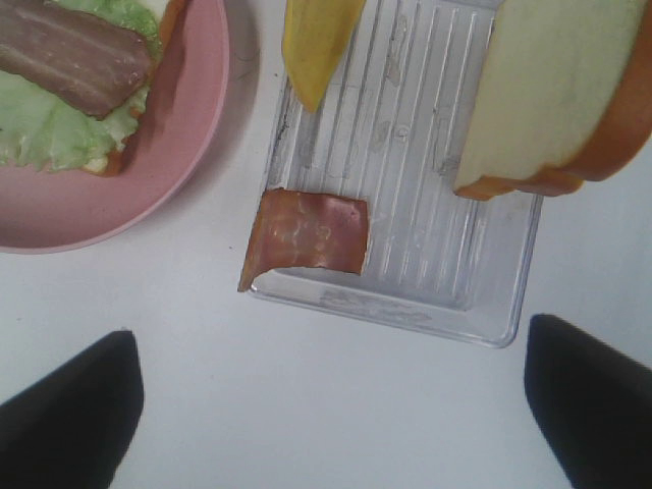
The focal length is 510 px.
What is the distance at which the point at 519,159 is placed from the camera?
0.213 metres

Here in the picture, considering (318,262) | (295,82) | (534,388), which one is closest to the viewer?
(534,388)

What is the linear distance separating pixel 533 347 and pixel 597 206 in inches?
8.44

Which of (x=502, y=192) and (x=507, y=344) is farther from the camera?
(x=507, y=344)

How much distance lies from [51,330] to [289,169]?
0.166 meters

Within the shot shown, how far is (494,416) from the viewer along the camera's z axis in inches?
11.71

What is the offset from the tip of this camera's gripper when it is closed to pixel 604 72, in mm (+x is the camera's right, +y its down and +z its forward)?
(89, -80, 44)

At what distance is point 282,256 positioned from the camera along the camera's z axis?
0.926ft

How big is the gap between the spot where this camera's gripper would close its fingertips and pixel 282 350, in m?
0.184

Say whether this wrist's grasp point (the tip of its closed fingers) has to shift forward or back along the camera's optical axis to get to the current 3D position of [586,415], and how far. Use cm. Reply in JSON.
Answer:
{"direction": "back", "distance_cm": 2.4}

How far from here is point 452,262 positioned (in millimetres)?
296

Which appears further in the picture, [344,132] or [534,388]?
[344,132]

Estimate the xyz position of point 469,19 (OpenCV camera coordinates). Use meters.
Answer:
(0.083, -0.119, 0.297)

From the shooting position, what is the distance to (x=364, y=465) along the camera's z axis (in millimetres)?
298

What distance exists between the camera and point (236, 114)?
29.7 cm

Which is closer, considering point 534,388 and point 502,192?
point 534,388

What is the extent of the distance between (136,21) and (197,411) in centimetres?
21.8

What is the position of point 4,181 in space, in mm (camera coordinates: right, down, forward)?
(-182, -25, 291)

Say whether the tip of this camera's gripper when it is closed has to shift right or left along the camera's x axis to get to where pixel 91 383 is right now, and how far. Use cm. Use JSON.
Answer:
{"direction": "left", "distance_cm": 4.5}

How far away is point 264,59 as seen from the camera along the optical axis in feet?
0.972

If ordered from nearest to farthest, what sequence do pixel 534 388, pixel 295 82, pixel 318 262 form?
pixel 534 388 → pixel 295 82 → pixel 318 262

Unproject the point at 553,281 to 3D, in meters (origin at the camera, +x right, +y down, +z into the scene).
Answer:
(0.132, 0.032, 0.297)

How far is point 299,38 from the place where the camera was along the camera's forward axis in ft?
0.752

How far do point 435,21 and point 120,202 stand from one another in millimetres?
208

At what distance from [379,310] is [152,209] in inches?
5.44

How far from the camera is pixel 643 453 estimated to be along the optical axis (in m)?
0.081

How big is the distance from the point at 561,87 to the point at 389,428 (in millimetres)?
207
